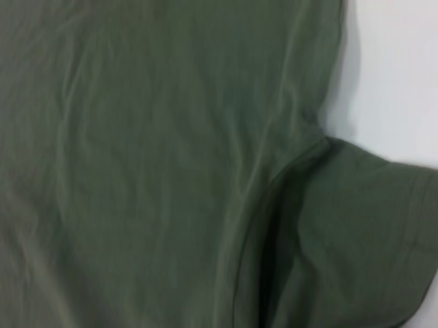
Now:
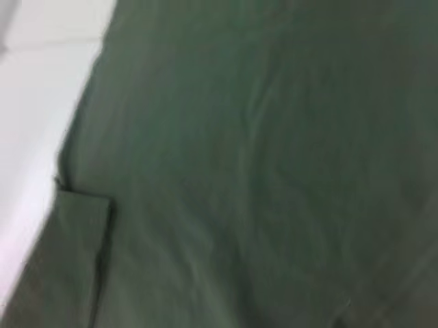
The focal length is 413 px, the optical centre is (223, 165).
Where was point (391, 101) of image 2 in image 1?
[164, 51]
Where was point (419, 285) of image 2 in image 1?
[192, 198]
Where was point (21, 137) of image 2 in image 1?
out of view
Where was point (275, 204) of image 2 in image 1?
[86, 166]
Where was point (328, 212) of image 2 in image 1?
[126, 160]
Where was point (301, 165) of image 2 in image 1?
[104, 125]
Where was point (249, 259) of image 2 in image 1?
[68, 222]
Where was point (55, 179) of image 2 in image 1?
out of view
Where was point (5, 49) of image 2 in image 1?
out of view
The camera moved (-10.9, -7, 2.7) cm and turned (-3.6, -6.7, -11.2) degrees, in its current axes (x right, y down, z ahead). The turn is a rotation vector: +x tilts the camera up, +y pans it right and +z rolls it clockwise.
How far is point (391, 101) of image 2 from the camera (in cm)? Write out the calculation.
Same point in image 1: (164, 51)
Lens distortion: small
Without the rotation = (164, 51) rotated by (3.6, 6.7, 11.2) degrees = (238, 19)
Disparity in x = 238 - 391 = -153 px
Pixels from centre = 238 - 223 = 15 px
Depth = (focal length · move right - pixels from centre · move ahead) / disparity = (413 · (-10.9) - 15 · 2.7) / (-153) = (-4501.7 - 40.5) / (-153) = -4542.2 / (-153) = 29.7 cm
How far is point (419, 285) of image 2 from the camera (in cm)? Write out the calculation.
Same point in image 1: (192, 198)
Lens distortion: small
Without the rotation = (192, 198) rotated by (3.6, 6.7, 11.2) degrees = (237, 170)
Disparity in x = 237 - 419 = -182 px
Pixels from centre = 237 - 223 = 14 px
Depth = (focal length · move right - pixels from centre · move ahead) / disparity = (413 · (-10.9) - 14 · 2.7) / (-182) = (-4501.7 - 37.8) / (-182) = -4539.5 / (-182) = 24.9 cm
